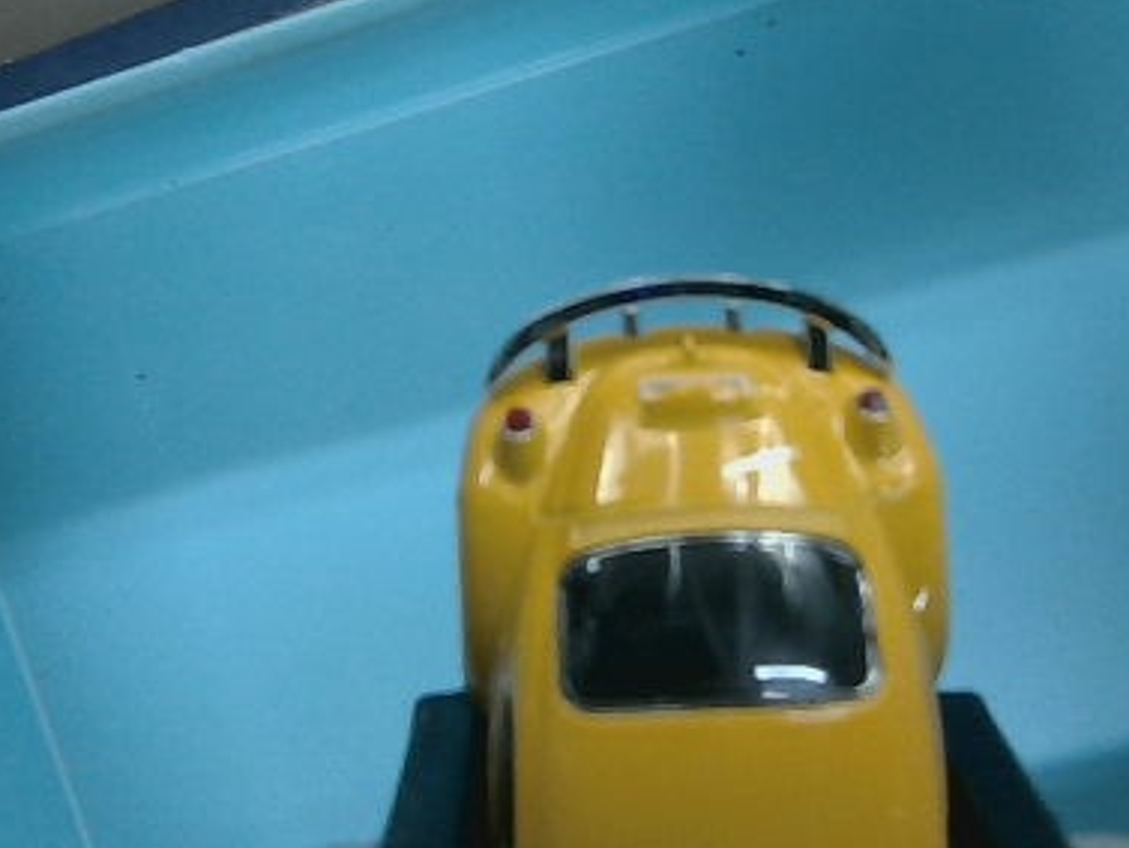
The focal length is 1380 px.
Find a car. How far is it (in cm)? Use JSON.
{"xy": [705, 558], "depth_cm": 11.7}
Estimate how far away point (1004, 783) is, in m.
0.13
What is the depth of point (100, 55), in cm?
28.1
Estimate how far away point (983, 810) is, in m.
0.13
